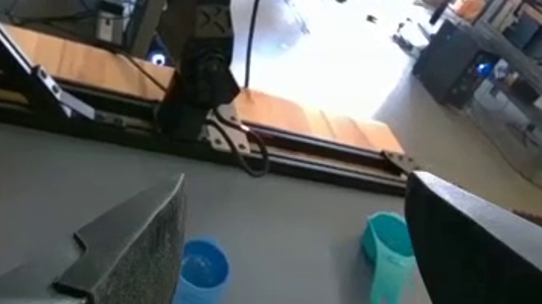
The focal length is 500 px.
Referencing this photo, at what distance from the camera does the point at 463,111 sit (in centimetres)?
360.8

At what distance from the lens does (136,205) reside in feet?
0.290

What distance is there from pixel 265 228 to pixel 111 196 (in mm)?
162

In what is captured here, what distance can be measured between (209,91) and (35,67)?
0.167 meters

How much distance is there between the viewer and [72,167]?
475 millimetres

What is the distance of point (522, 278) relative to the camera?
7.0 cm

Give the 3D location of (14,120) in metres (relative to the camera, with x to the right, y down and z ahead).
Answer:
(-0.251, -0.031, 0.479)

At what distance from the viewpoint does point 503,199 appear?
279.9cm

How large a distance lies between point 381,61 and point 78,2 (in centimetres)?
229.7

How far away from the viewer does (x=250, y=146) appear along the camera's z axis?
59.6cm

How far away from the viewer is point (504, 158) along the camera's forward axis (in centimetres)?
327.6

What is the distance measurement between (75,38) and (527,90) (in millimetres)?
3161

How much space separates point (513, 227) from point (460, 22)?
3.752 meters

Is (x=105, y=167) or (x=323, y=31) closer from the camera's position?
(x=105, y=167)

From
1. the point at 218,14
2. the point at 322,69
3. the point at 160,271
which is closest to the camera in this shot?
the point at 160,271

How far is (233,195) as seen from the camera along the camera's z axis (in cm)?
55.1

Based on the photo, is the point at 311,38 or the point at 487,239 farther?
the point at 311,38

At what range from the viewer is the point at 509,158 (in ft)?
10.920

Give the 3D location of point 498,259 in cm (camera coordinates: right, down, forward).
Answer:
(3.4, 1.6, 7.5)

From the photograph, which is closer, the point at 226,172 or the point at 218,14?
the point at 218,14

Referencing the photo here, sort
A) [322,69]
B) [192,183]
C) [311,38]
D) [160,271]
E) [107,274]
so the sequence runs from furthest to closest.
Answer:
[311,38], [322,69], [192,183], [160,271], [107,274]

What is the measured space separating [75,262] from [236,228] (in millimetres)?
452

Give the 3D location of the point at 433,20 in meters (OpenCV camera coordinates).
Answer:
(1.389, -1.134, 4.203)
